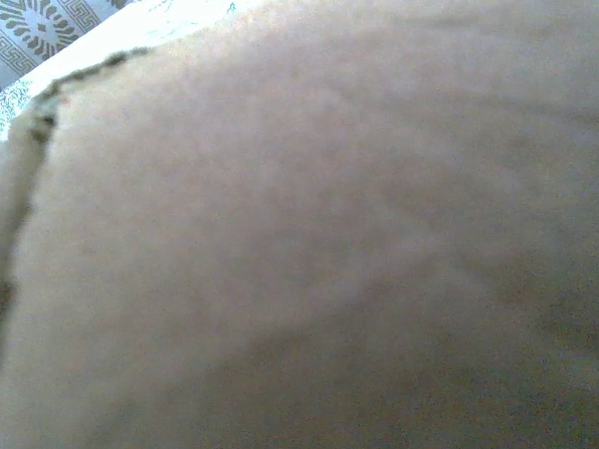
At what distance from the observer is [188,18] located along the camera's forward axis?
24.6 centimetres

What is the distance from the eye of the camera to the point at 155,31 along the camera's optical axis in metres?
0.247

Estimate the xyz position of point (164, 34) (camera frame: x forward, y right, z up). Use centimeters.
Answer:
(24.4, -8.5, 12.0)

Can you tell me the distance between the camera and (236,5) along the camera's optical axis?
0.796ft

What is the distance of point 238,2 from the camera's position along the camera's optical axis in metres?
0.243

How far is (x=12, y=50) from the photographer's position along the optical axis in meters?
0.254

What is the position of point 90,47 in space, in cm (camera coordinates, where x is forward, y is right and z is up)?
(25.1, -13.6, 11.6)

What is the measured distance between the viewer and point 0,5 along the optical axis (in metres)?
0.234

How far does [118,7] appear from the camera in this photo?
27.4cm

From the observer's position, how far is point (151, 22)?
0.250m

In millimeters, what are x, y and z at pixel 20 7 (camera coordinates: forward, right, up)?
(241, -175, 136)

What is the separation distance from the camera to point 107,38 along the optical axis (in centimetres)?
25.2
